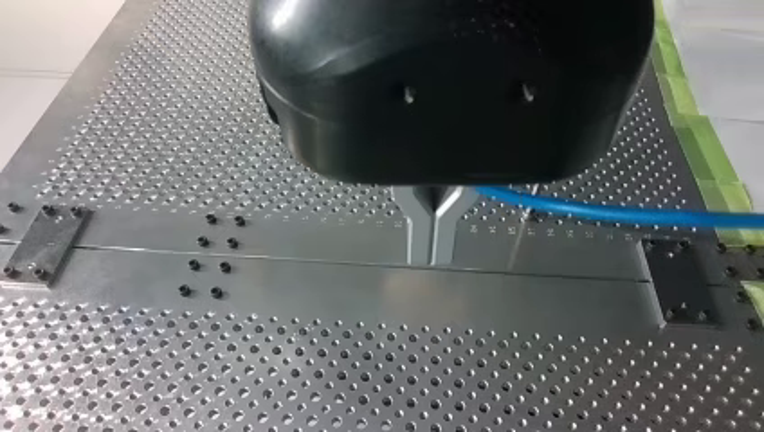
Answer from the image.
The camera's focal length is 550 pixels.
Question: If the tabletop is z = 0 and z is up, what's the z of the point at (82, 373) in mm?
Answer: 0

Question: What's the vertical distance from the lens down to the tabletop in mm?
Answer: 439

